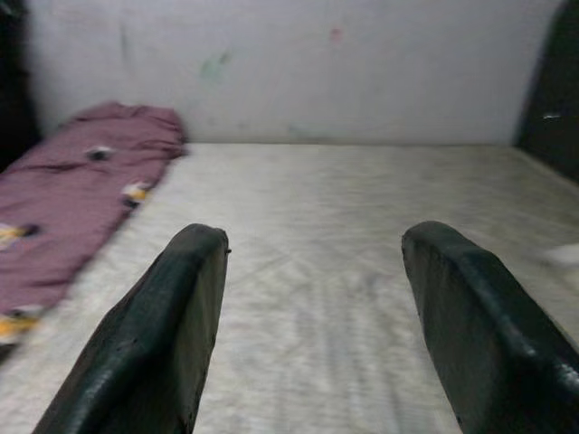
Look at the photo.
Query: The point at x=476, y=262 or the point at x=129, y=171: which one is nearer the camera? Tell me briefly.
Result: The point at x=476, y=262 is in front.
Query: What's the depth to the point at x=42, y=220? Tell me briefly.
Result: That's 0.882 m.
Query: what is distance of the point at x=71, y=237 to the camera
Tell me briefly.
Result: Approximately 0.820 m.
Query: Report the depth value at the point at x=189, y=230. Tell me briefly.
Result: Roughly 0.090 m.
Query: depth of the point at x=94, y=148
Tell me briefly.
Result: Around 1.171 m.
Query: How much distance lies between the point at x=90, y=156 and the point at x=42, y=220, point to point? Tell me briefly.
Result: Close to 0.323 m.
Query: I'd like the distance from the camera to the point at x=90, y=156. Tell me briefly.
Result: It's roughly 1.141 m from the lens.
